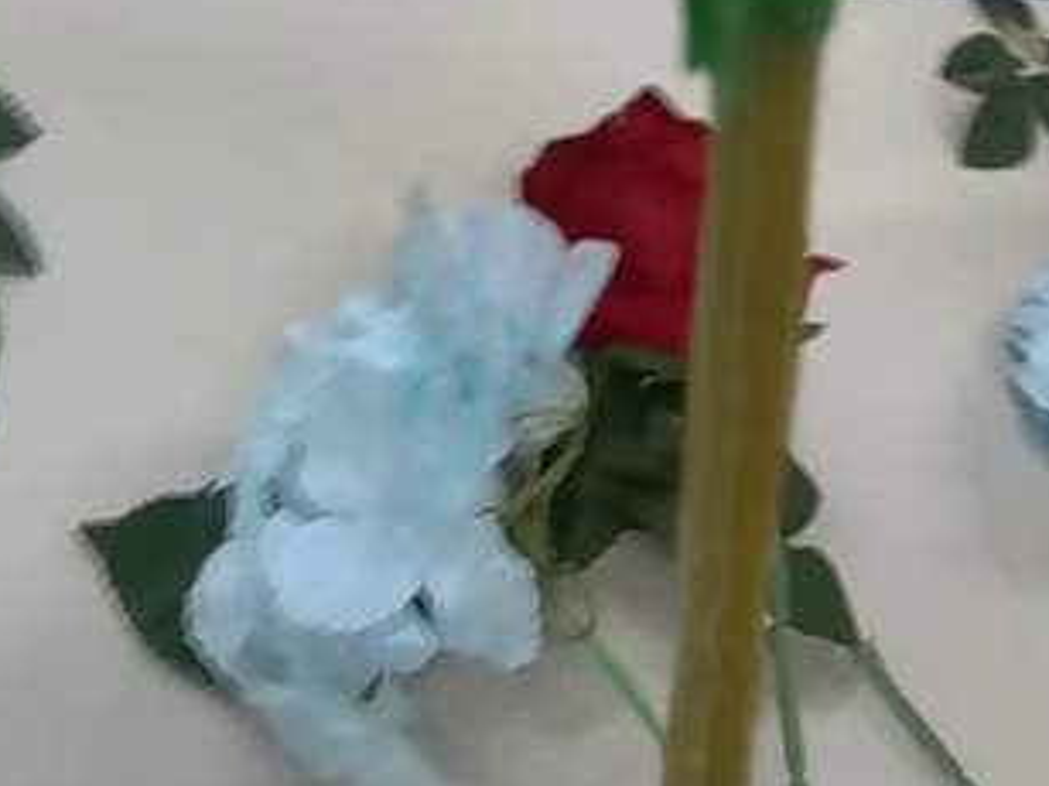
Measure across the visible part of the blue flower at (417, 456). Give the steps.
Physical size ~ 15.1 cm
Edges: (315, 772), (499, 207)
Size in the image = sqrt((499 - 315)**2 + (772 - 207)**2) = 594 px
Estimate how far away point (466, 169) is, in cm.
48.4
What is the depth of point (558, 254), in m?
0.354
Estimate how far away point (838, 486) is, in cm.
48.3
